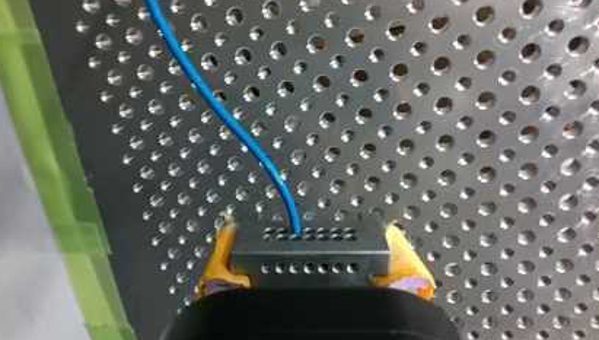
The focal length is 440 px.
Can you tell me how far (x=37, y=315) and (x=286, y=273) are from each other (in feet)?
1.127

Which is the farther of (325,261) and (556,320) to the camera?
(556,320)

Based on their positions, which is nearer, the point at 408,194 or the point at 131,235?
the point at 408,194

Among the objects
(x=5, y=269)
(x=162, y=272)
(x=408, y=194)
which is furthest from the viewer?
(x=5, y=269)

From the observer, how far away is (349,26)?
0.725 feet

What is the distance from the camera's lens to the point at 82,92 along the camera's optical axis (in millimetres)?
267

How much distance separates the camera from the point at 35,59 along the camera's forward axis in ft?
0.869

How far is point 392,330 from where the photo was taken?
0.076m

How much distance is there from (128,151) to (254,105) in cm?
9.0

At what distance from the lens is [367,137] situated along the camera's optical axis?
241 mm

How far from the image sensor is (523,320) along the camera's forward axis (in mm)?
268

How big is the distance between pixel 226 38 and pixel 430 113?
0.116 metres

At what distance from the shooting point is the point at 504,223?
0.246 m

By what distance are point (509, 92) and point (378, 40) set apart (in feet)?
0.228

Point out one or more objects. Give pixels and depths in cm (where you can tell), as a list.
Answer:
- dark grey connector [309,251]: 11.1 cm
- blue cable [213,102]

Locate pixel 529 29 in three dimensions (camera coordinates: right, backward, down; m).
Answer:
(0.107, -0.205, -0.065)

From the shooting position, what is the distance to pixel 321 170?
258mm

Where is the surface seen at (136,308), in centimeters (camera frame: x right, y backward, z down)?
(-12.3, -33.0, 10.4)
